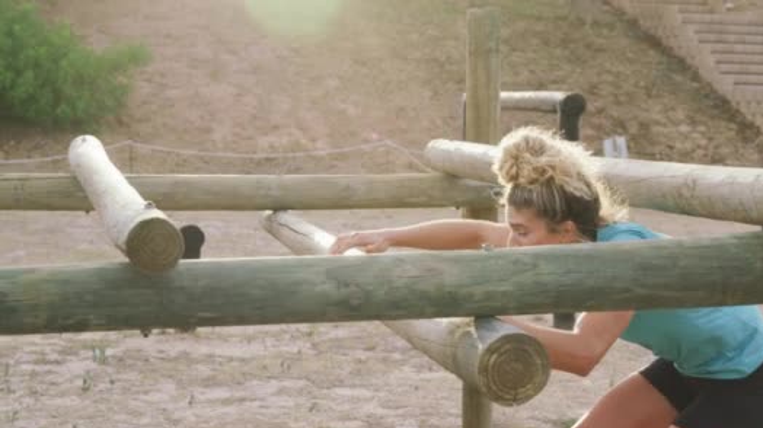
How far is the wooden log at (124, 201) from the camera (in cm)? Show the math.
Edge pixels: (68, 147), (175, 265)
Actual span ≈ 34.7 cm
Span in pixels = √((175 - 68)² + (265 - 147)²) = 159 px
Focal length ≈ 1220 px
Depth = focal length · actual span / span in pixels = 1220 · 34.7 / 159 = 266.3 cm
